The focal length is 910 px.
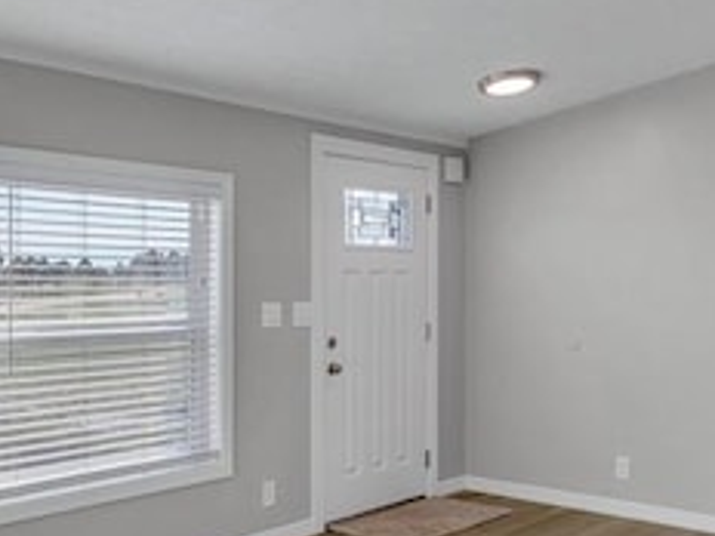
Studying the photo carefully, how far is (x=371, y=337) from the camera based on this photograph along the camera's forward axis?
5.37 m

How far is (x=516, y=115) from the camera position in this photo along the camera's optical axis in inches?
217

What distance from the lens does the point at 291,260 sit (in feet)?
16.1

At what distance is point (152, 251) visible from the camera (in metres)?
4.29

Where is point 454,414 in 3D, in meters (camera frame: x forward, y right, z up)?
(5.96, 0.65, -0.97)

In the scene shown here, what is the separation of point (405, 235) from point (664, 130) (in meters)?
1.65

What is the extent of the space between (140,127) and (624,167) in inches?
111

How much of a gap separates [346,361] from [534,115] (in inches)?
75.8

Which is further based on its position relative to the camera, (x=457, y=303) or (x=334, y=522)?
(x=457, y=303)

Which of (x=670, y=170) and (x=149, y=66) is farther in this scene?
(x=670, y=170)

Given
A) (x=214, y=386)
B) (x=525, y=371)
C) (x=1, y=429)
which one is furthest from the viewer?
(x=525, y=371)

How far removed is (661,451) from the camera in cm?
511

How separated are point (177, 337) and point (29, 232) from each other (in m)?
0.90

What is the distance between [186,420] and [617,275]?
2642 millimetres

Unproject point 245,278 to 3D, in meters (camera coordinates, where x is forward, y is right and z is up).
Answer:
(4.66, -0.57, -0.06)

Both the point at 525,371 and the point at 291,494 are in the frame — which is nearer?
the point at 291,494

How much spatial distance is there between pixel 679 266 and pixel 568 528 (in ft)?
5.29

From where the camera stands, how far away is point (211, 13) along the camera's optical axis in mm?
3545

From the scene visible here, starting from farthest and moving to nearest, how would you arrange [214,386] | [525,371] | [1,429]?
1. [525,371]
2. [214,386]
3. [1,429]

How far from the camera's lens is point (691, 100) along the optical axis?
16.6 ft

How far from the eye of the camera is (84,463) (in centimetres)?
400

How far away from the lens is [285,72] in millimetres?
4300

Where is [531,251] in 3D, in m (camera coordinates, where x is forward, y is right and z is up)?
(5.73, 1.12, 0.10)
